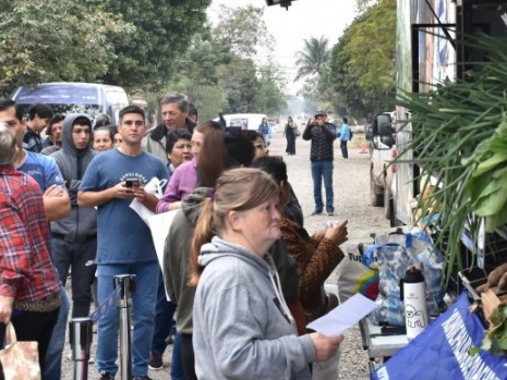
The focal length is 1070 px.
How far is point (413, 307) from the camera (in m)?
4.906
